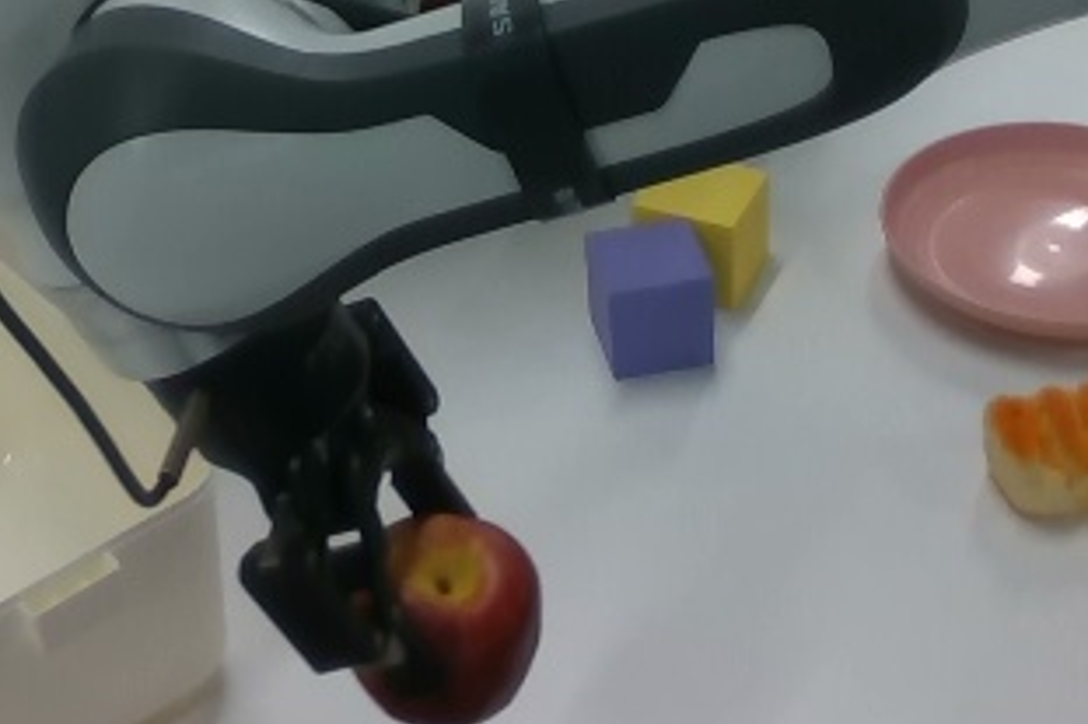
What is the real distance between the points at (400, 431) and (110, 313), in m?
0.15
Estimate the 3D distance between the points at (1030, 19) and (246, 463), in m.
0.32
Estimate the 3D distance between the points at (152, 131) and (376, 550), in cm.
26.7
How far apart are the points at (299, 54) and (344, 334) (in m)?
0.21
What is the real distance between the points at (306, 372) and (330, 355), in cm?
1.2
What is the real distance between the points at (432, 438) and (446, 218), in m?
0.29
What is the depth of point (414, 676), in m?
0.78
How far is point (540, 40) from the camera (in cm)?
54.3
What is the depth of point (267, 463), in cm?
74.5
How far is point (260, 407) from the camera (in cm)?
73.4
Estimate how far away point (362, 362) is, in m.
0.76
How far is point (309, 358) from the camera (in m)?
0.74
